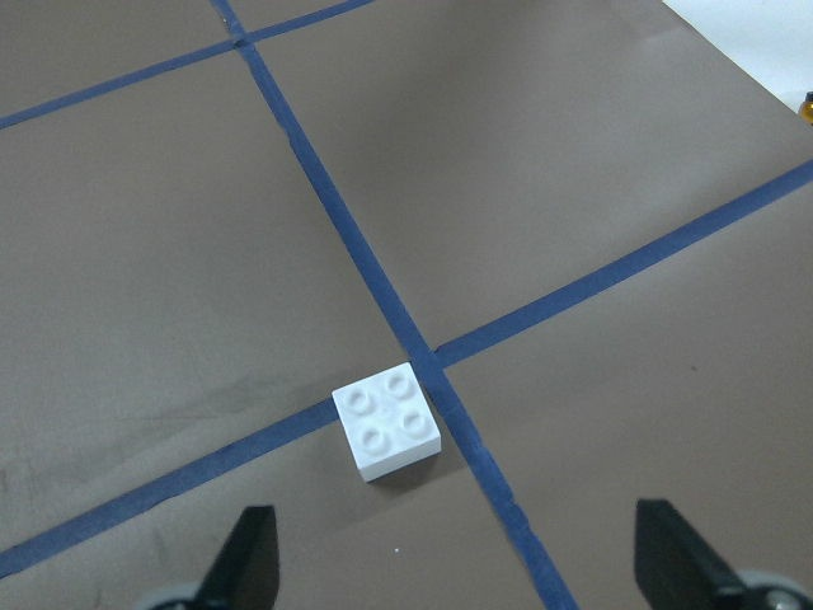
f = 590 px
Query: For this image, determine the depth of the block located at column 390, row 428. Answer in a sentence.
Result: The distance between the lens and the block located at column 390, row 428 is 21.3 cm.
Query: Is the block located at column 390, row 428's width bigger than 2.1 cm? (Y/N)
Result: Y
